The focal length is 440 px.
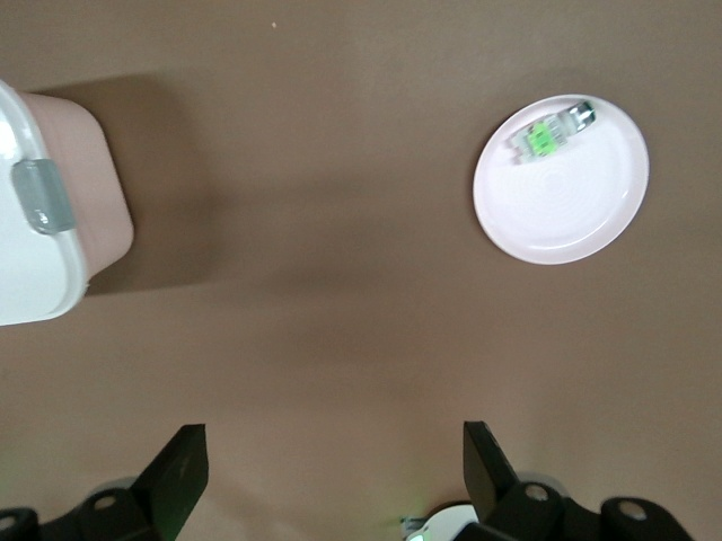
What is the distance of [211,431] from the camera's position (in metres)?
0.654

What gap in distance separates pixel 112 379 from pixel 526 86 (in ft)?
2.209

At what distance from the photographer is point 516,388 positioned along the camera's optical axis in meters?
0.583

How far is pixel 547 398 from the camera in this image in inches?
23.01

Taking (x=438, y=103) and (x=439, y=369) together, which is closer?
(x=438, y=103)

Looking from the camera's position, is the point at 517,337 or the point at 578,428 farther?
the point at 578,428

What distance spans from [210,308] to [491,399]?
399 mm

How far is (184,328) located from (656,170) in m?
0.612

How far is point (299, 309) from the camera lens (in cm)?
57.3

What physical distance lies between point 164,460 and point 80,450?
72.7cm

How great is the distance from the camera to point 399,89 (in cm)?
47.3

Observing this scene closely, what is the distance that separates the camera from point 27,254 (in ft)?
1.338

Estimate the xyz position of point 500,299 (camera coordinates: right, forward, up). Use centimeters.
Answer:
(17.0, 54.4, -3.4)

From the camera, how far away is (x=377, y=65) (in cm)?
46.7

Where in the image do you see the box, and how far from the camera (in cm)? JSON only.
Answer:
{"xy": [34, 258], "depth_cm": 40.9}

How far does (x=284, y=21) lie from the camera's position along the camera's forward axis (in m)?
0.461

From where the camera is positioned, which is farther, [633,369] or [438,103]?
[633,369]

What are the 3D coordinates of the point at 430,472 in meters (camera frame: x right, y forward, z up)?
(0.099, 0.643, -0.297)
